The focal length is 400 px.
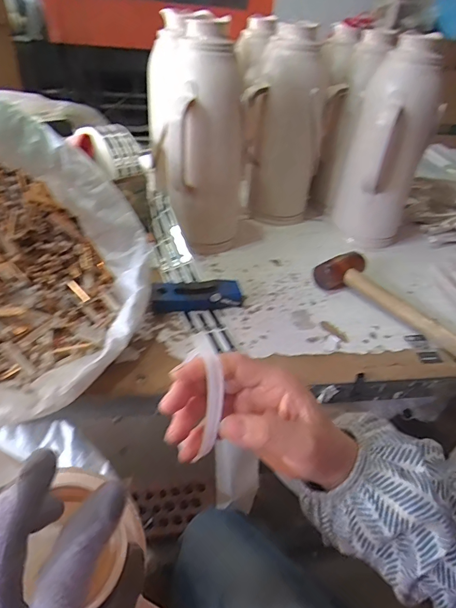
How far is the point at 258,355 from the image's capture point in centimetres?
53.5

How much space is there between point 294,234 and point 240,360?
648mm

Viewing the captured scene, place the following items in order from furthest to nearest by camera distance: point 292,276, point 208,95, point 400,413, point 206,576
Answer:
1. point 400,413
2. point 292,276
3. point 208,95
4. point 206,576

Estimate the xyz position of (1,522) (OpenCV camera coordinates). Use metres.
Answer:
(-0.093, 0.090, 0.162)

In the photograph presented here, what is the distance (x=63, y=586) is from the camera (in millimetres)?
157

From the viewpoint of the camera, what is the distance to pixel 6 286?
50.1cm

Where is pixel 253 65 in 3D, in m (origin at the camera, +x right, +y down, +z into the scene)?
(0.060, -0.570, 0.947)

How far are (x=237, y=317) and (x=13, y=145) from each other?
36.6 cm

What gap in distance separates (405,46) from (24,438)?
0.852 m

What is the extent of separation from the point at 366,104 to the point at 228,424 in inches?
28.05

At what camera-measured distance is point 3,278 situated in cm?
51.0

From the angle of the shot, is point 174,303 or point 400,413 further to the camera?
point 400,413

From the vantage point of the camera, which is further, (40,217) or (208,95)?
(208,95)

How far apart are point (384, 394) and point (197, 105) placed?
0.511 metres

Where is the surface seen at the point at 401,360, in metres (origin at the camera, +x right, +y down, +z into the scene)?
(0.244, 0.080, 0.560)

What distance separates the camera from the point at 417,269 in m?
0.772

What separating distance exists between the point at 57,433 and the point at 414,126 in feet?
2.476

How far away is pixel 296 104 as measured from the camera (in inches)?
28.60

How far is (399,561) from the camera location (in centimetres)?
27.3

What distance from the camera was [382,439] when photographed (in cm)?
28.3

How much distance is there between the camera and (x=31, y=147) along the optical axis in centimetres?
46.2

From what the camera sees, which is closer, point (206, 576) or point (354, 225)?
point (206, 576)

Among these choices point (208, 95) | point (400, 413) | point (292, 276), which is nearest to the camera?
point (208, 95)
